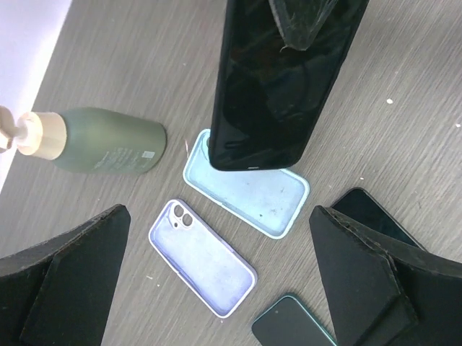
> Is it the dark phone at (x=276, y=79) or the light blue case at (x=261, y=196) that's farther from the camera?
the light blue case
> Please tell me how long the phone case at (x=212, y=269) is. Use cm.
~15.4cm
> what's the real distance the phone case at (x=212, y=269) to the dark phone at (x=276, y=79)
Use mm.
~272mm
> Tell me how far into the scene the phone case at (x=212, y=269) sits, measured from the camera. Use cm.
~38.7cm
